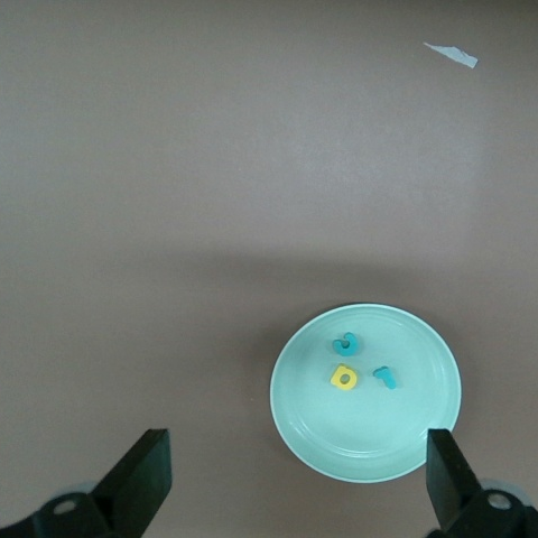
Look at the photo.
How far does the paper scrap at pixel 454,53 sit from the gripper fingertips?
Approx. 403 millimetres.
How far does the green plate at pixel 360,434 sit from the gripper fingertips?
Approx. 335 millimetres.
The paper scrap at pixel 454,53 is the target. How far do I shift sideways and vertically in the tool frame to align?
Right 134 millimetres, up 255 millimetres.
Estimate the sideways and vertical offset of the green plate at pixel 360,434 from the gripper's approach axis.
Right 46 millimetres, down 141 millimetres.
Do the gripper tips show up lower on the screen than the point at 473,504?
No.
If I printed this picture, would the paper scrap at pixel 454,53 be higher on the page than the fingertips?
Yes.
